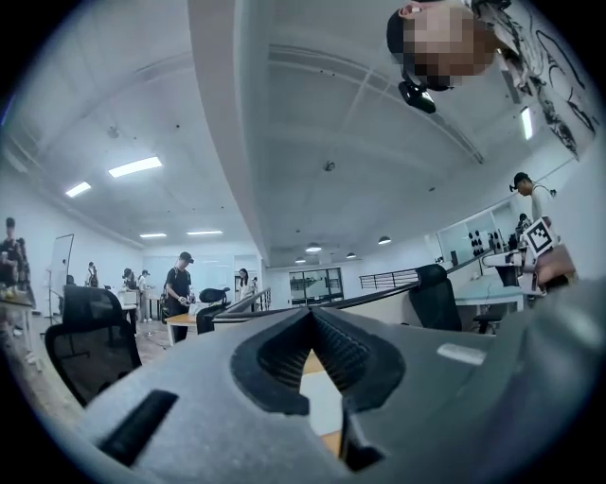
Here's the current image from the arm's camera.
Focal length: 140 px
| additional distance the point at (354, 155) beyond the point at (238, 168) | 1.61 m |
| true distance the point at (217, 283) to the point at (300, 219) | 3.78 m |
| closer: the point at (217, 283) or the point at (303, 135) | The point at (303, 135) |
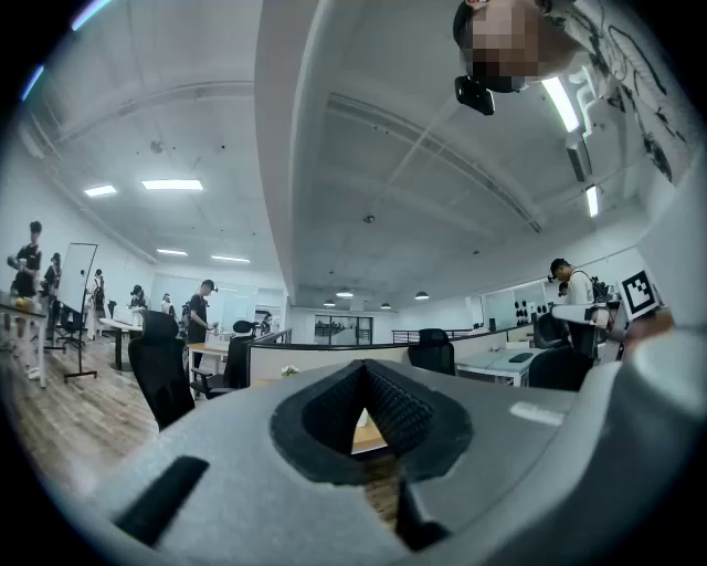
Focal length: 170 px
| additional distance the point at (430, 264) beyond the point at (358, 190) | 2.87 m |
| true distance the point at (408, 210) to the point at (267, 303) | 5.15 m |
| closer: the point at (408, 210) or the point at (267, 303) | The point at (408, 210) |
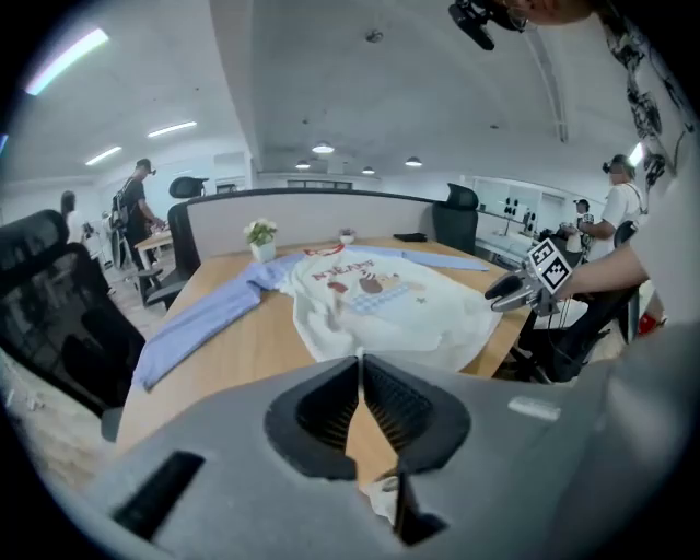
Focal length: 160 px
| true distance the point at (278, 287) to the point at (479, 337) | 0.46 m |
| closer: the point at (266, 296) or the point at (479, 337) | The point at (479, 337) |
